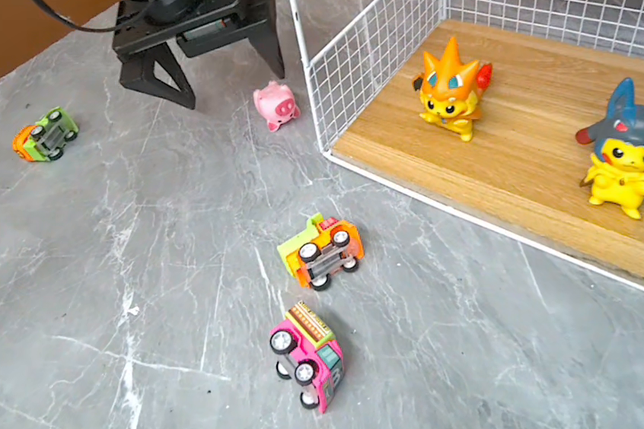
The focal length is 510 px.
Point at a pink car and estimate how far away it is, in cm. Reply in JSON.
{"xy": [310, 361], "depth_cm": 27.6}
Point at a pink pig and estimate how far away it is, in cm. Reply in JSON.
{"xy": [275, 102], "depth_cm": 42.7}
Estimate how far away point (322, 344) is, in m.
0.284
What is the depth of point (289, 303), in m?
0.334
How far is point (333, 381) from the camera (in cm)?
28.0
